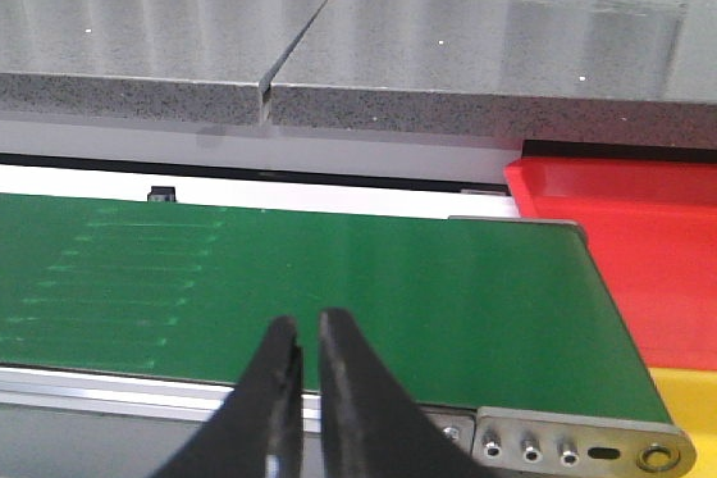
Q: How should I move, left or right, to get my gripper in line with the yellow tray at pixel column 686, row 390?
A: right
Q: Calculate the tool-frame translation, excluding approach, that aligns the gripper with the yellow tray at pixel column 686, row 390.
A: Right: 189 mm and down: 137 mm.
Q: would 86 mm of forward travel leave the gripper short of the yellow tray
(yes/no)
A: Yes.
